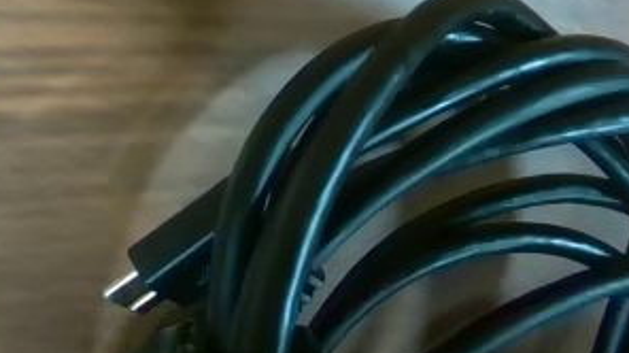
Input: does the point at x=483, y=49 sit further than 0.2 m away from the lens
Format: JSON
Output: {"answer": false}
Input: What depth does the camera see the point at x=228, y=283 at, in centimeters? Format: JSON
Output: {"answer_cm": 9.1}
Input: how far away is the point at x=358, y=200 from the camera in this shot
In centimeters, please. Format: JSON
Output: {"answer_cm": 10.3}
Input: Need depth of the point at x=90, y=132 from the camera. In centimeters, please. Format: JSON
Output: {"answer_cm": 11.2}
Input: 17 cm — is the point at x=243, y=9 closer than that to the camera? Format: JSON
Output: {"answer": true}
